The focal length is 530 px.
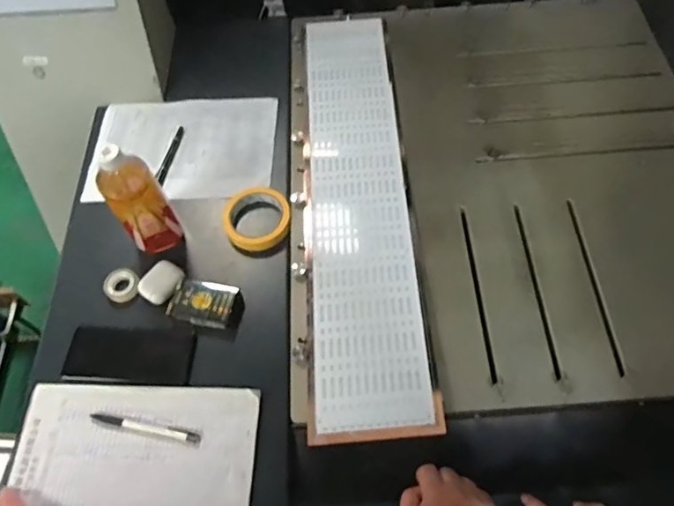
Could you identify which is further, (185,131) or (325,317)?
(185,131)

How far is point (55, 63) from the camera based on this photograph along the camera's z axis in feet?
2.976

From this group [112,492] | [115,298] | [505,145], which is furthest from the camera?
[505,145]

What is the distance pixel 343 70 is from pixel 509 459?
26.33 inches

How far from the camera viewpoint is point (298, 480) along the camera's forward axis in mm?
625

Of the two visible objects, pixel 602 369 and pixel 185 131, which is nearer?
pixel 602 369

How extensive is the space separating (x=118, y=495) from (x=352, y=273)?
0.385 metres

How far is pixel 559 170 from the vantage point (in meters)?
0.793

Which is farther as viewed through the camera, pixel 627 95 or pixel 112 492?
pixel 627 95

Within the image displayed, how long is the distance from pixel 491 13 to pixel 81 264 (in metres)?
0.807

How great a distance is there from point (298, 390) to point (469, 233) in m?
0.324

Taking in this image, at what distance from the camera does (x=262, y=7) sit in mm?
1045

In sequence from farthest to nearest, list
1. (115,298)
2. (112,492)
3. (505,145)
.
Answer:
(505,145), (115,298), (112,492)

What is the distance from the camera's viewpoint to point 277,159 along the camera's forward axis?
0.850 meters

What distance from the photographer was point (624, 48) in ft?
2.948

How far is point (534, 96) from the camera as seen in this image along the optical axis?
2.844 feet

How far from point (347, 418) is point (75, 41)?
0.745m

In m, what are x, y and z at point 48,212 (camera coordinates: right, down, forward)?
(-0.547, -0.076, 1.037)

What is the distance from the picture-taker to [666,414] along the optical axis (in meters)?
0.632

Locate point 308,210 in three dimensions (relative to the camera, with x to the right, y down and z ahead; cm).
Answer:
(-4.1, -6.3, 79.1)

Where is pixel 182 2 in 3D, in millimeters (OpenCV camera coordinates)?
(-301, -491, 1056)

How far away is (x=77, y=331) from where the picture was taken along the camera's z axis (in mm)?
724

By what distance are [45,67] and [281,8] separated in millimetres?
440
